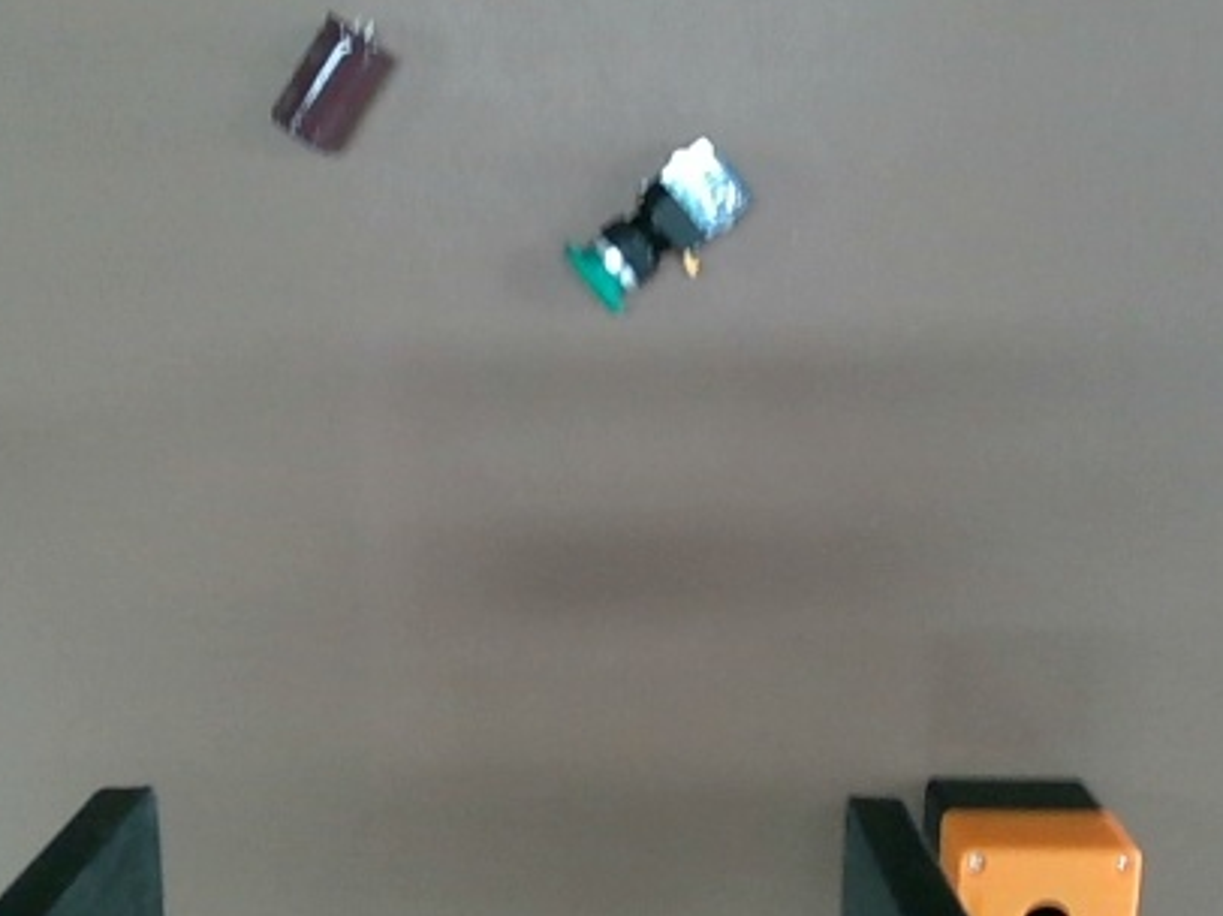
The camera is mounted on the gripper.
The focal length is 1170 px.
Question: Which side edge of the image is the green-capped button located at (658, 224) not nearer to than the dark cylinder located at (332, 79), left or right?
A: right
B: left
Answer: B

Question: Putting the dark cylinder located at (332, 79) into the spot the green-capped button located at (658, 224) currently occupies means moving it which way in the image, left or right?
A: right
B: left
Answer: A

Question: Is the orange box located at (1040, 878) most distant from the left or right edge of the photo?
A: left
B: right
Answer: A

